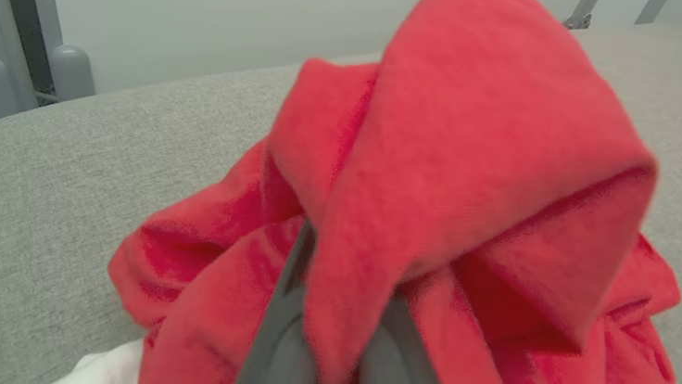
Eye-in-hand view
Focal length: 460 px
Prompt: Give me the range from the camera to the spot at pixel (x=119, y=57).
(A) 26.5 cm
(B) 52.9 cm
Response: B

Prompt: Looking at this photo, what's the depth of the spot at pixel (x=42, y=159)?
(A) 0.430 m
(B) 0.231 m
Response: B

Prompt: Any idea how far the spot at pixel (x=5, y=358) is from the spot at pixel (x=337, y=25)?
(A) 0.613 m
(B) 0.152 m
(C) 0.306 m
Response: A

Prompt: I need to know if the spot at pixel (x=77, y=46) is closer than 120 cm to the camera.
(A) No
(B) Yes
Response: B

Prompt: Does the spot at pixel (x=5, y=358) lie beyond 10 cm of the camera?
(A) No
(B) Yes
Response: B

